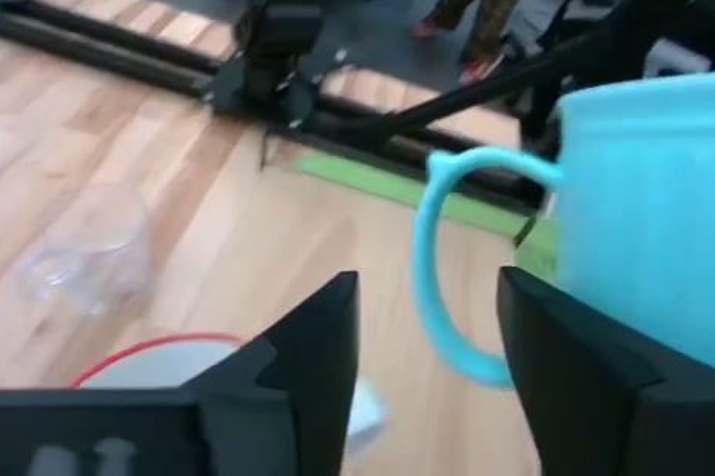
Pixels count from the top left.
### left/right distance from the fingertips to the mug at (706, 177)
Measure in inches.
1.6 right

### Where does the mug at (706, 177) lie vertically with respect to the gripper's line of approach, according to the wrist camera, in inches?
1.3 up

